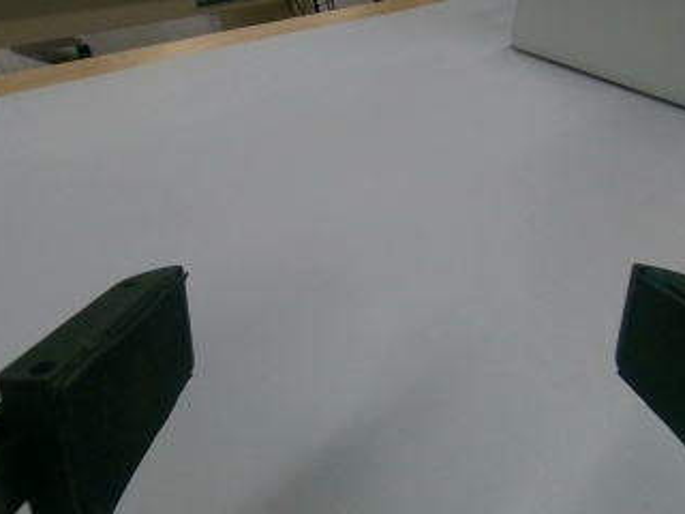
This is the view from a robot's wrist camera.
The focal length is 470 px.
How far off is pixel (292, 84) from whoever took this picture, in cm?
34.6

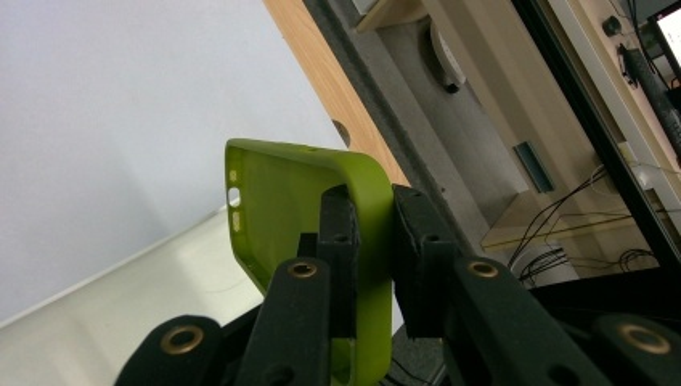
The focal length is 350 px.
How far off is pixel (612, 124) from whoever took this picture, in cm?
110.3

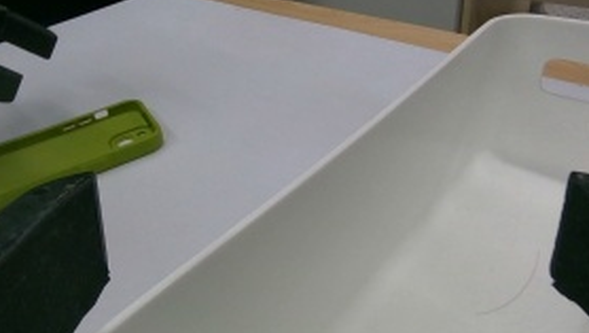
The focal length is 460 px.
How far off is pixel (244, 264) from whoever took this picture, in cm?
14.5

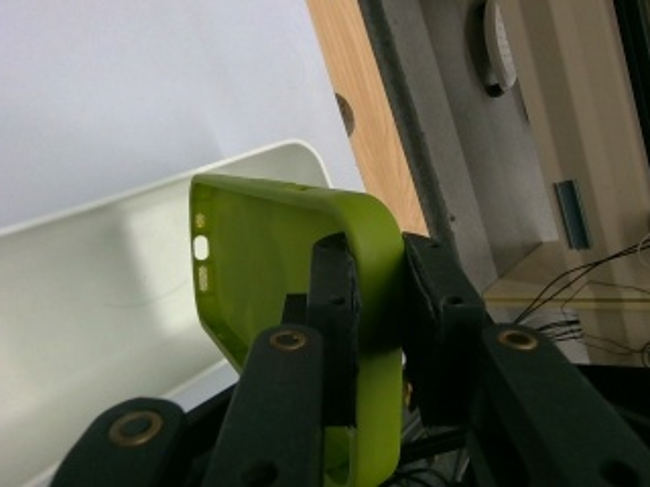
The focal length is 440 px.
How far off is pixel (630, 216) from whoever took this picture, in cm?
119.8

